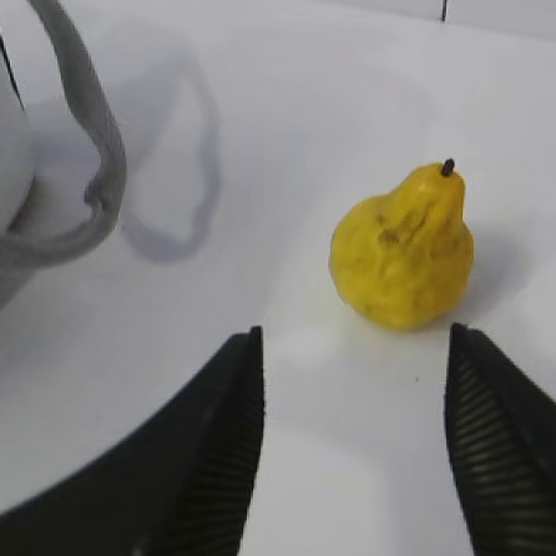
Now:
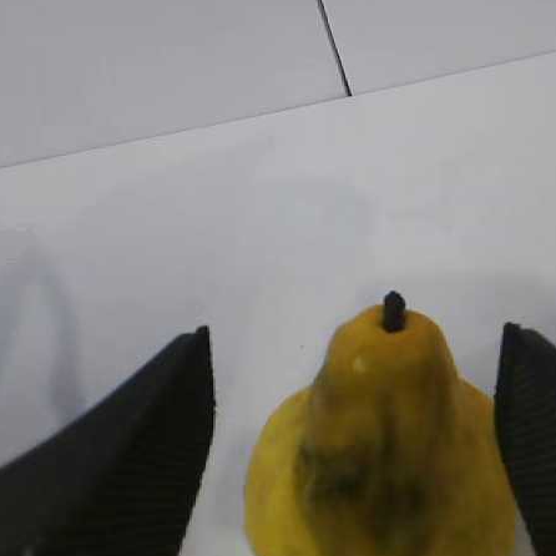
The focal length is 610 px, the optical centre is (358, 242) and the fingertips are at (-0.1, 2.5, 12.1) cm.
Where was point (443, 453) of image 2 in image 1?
[442, 239]
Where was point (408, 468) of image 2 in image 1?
[424, 239]
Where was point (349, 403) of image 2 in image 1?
[412, 201]
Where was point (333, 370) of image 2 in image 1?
[409, 184]
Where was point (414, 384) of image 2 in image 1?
[444, 202]
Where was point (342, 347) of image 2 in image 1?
[417, 175]
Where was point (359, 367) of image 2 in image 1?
[423, 186]
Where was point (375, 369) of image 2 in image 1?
[430, 190]
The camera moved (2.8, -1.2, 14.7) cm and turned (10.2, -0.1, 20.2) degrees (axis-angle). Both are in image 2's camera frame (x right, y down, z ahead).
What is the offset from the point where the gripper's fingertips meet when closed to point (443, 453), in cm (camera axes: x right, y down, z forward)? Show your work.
Match in image 1: (442, 239)
Lens distortion: small
Corrected for the turn = (442, 239) rotated by (-10.2, 0.1, -20.2) degrees = (457, 317)
Shift in y = 317 − 453 = -136 px
Pixels from centre = 317 − 242 = 75 px
Depth = (focal length × move down − pixels from centre × move ahead) / shift = (610 × (-1.2) − 75 × 14.7) / (-136) = (-732 − 1102.5) / (-136) = -1834.5 / (-136) = 13.5 cm
Right of the camera = (x − centre x) × depth / focal length = (443 − 358) × 13.5 / 610 = 1.9 cm
Down from the camera = (y − centre y) × depth / focal length = (453 − 242) × 13.5 / 610 = 4.7 cm
Offset = (right, down, depth) − fingertips = (1.9, 4.7, 13.5) − (-0.1, 2.5, 12.1) = (2.0, 2.2, 1.4) cm
Between the fingers? no
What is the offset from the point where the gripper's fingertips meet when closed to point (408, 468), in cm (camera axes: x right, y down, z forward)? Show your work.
Match in image 1: (424, 239)
Lens distortion: small
Corrected for the turn = (424, 239) rotated by (-10.2, 0.1, -20.2) degrees = (440, 323)
Shift in y = 323 − 468 = -145 px
Pixels from centre = 323 − 242 = 81 px
Depth = (focal length × move down − pixels from centre × move ahead) / shift = (610 × (-1.2) − 81 × 14.7) / (-145) = (-732 − 1190.7) / (-145) = -1922.7 / (-145) = 13.3 cm
Right of the camera = (x − centre x) × depth / focal length = (408 − 358) × 13.3 / 610 = 1.1 cm
Down from the camera = (y − centre y) × depth / focal length = (468 − 242) × 13.3 / 610 = 4.9 cm
Offset = (right, down, depth) − fingertips = (1.1, 4.9, 13.3) − (-0.1, 2.5, 12.1) = (1.2, 2.4, 1.2) cm
Between the fingers? no
